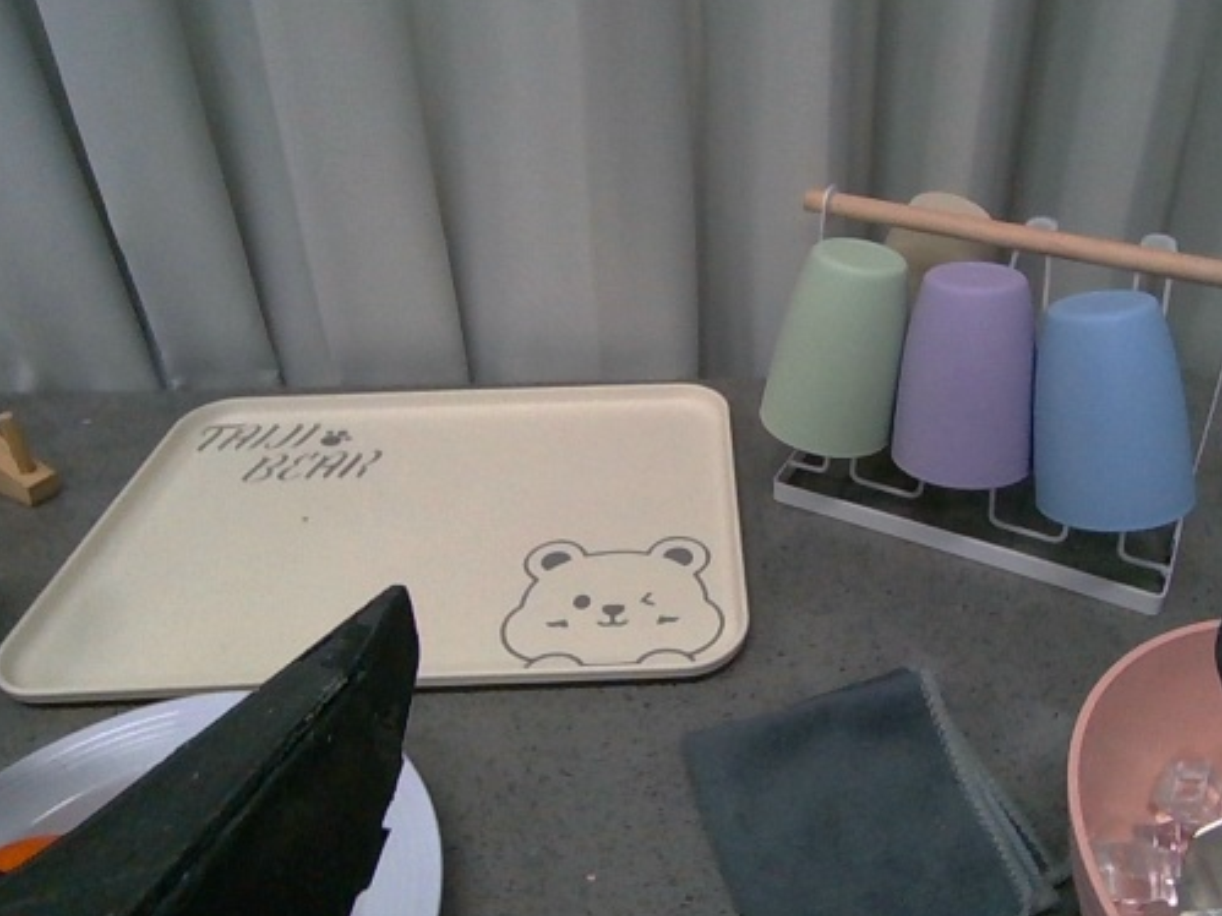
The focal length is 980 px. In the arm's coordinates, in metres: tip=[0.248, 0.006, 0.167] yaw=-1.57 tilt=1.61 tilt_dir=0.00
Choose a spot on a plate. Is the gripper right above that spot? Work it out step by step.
Plate: at (69, 777)
Spot straight below the gripper: below the picture
Error right in the picture ≈ -0.290 m
Error up in the picture ≈ 0.208 m
Picture right, in the arm's axes = (cos(yaw), sin(yaw)) = (cos(-1.57), sin(-1.57)) = (0.001, -1.000)
Picture up, in the arm's axes = (-sin(yaw), cos(yaw)) = (1.000, 0.001)
Move = error right · picture right + error up · picture up = -0.290 · (0.001, -1.000) + 0.208 · (1.000, 0.001) = (0.208, 0.290) m
Goal = tip + move = (0.248, 0.006) + (0.208, 0.290) = (0.456, 0.296) m
Length of the move = √(0.208² + 0.290²) = 0.357 m
Lined up (within 0.02 m)? 0.357 ≥ 0.02, so no
